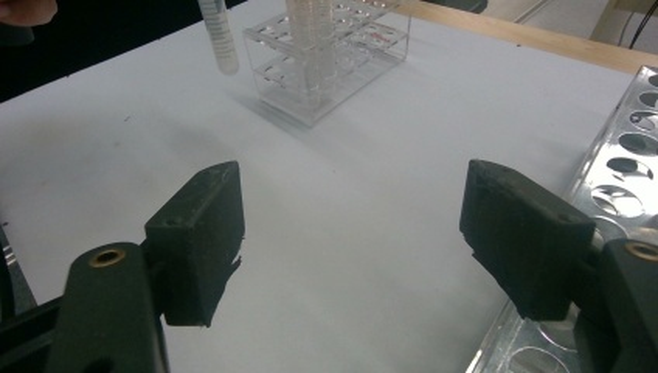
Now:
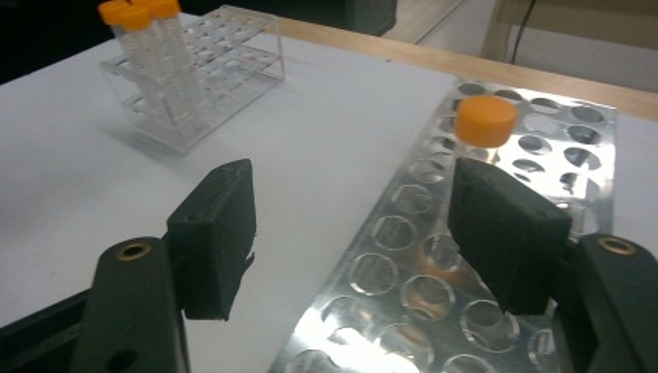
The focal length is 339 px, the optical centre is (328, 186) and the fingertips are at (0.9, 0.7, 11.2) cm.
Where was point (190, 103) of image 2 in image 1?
[322, 75]
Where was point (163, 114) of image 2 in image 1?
[298, 84]
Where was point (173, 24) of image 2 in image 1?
out of view
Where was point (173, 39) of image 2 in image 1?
[321, 8]
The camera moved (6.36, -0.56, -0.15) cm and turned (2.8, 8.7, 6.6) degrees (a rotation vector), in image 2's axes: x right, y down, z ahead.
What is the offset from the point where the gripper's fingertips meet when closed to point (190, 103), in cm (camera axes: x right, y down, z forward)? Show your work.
In image 1: (322, 75)
Lens distortion: small
Corrected for the turn = (322, 75) rotated by (-2.8, -8.7, -6.6) degrees = (259, 96)
Disparity in x = 259 - 190 = 69 px
Pixels from centre = 259 - 328 = -69 px
Depth = (focal length * move right - pixels from centre * move ahead) / disparity = (339 * 6.36 - (-69) * (-0.15)) / 69 = (2156.04 - 10.35) / 69 = 2145.69 / 69 = 31.1 cm
Right of the camera = (x - centre x) * depth / focal length = (190 - 328) * 31.1 / 339 = -12.7 cm
Down from the camera = (y - centre y) * depth / focal length = (103 - 186) * 31.1 / 339 = -7.6 cm
Offset = (right, down, depth) - fingertips = (-12.7, -7.6, 31.1) - (0.9, 0.7, 11.2) = (-13.6, -8.3, 19.9) cm
Between the fingers? no
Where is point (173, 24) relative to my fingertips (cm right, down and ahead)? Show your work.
In image 1: out of view, so can't triangulate
Depth ~ 26.3 cm
Right of the camera ~ -12.2 cm
Down from the camera ~ -12.7 cm
Offset = (right, down, depth) - fingertips = (-12.2, -12.7, 26.3) - (0.9, 0.7, 11.2) = (-13.1, -13.4, 15.1) cm
Between the fingers? no
